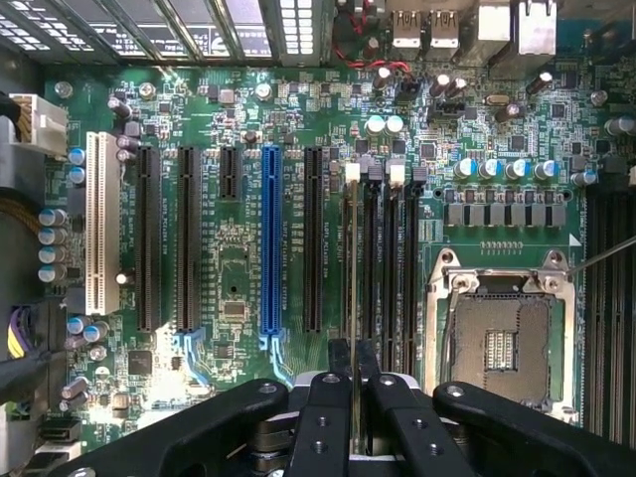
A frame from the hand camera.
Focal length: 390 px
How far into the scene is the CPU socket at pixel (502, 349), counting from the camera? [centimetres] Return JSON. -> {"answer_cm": 19.6}
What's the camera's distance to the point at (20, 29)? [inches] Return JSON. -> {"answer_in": 6.4}
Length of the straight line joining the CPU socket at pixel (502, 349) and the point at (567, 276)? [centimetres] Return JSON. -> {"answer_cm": 4.9}
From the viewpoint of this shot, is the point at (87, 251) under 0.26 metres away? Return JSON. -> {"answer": true}
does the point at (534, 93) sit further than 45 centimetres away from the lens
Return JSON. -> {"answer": false}
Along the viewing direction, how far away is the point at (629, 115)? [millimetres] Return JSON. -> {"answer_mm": 197}
